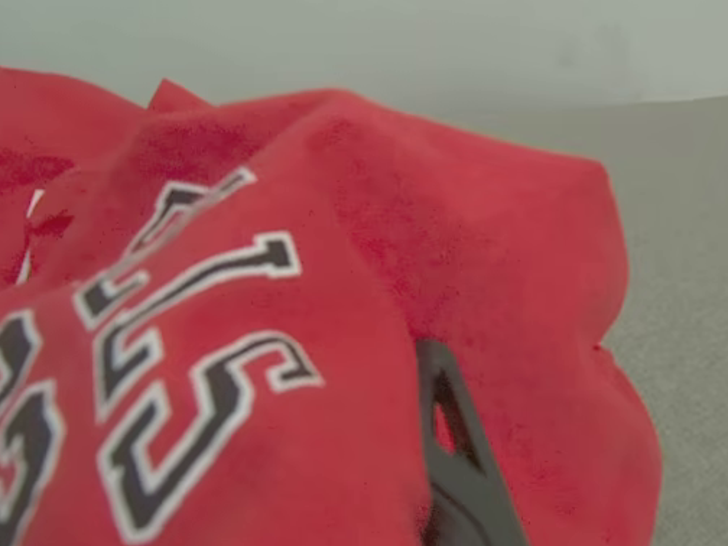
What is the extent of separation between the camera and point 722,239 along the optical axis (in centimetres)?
38.9

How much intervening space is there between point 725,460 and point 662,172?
0.250m

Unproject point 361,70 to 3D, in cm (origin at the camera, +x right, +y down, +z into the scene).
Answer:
(-0.2, -19.6, 69.8)

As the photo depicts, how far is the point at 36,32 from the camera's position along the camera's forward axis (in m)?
0.530

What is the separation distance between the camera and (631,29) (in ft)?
2.813

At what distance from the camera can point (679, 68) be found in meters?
0.952

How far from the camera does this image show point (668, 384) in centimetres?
27.4

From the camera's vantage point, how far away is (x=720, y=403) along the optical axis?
10.85 inches

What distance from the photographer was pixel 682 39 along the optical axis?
91.3 centimetres

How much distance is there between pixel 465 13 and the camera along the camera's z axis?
716 mm

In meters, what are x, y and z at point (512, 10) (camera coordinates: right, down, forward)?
(0.155, -0.275, 0.744)

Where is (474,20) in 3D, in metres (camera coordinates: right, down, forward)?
(0.113, -0.257, 0.726)

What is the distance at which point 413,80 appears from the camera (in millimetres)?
741
